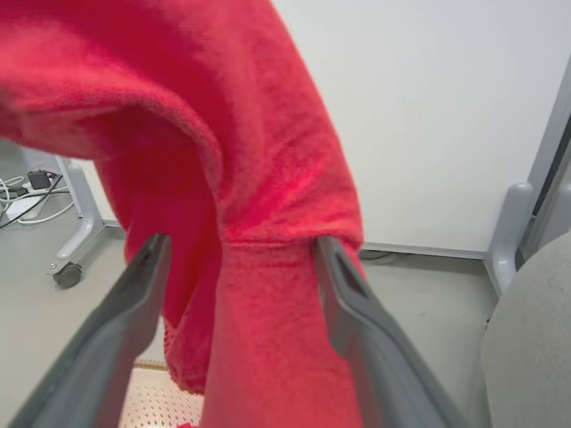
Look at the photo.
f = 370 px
Query: Work out how far point <426, 243> is from the camera's viewpoint. [cm] Use a full sentence.
Result: In this image, the depth of point <426, 243> is roughly 79.8cm.
Query: Taking depth into account, what's the distance between point <406, 7> and point <516, 145>? [cm] Use a full sentence.
Result: Measured in 3D, the distance from point <406, 7> to point <516, 145> is 29.9cm.
Query: Please report the distance between the lens and point <405, 211>. [cm] Use a full sentence.
Result: From where the picture was taken, point <405, 211> is about 76.2cm away.
Query: Point <406, 7> and point <72, 303>: how much farther off is the second one? [cm] Use a full sentence.
Result: Depth-wise, point <72, 303> exceeds point <406, 7> by 21.5cm.
